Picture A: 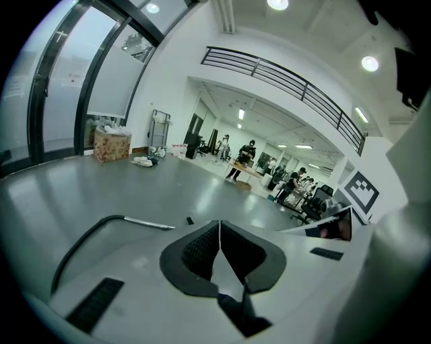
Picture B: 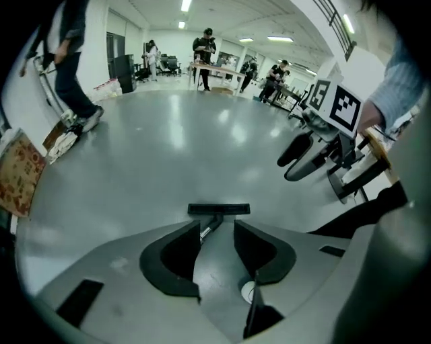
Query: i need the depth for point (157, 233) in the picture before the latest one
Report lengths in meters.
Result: About 0.75 m from the camera.
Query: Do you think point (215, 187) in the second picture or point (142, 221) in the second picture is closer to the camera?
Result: It's point (142, 221) in the second picture.
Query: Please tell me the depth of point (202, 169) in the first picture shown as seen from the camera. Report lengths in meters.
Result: It's about 2.83 m away.
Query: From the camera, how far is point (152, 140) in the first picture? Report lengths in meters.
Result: Estimated at 2.13 m.
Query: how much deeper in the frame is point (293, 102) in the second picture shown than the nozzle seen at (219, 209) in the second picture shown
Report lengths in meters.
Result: Point (293, 102) in the second picture shown is farther by 3.38 m.
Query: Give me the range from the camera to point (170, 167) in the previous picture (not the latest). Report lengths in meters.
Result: Estimated at 2.12 m.
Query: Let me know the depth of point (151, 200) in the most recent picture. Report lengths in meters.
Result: 0.41 m.
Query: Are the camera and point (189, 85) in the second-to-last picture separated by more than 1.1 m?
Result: yes
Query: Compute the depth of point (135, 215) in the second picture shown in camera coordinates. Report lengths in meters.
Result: I'd say 0.35 m.
